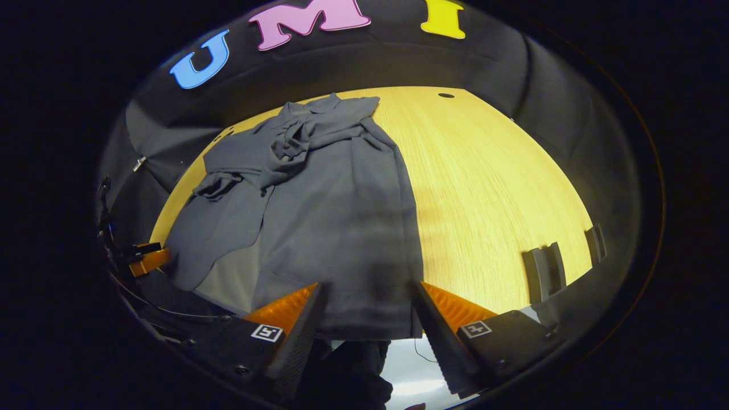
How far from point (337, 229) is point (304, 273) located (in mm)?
68

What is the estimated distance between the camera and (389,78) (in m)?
0.502

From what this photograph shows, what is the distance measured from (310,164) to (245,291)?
0.246 meters

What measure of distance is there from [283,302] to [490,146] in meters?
0.402

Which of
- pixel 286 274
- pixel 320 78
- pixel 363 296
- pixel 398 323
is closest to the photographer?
pixel 398 323

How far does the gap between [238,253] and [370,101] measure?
1.585 feet

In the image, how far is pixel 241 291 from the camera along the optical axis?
0.175 metres

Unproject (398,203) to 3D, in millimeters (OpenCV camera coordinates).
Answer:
(39, -9, 215)

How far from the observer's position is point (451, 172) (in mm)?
240

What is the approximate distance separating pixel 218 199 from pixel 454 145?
47.7 centimetres

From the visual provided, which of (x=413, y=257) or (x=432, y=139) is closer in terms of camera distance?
(x=413, y=257)

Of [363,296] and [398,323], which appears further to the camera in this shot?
[363,296]

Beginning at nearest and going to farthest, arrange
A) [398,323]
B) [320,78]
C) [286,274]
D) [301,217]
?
[398,323] < [286,274] < [301,217] < [320,78]

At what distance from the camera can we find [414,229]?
0.631 ft

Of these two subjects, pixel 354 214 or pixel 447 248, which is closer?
pixel 447 248

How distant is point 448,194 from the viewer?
0.716ft

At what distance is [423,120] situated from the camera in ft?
1.138

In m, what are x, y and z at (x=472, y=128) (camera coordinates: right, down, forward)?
(0.232, -0.199, 0.311)

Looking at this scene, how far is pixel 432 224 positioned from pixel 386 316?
121 mm

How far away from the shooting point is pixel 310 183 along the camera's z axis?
263 millimetres

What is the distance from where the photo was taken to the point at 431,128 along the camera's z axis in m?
0.320

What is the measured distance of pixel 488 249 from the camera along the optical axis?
16.5 cm

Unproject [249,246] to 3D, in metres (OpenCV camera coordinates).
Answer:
(-0.162, 0.059, 0.215)
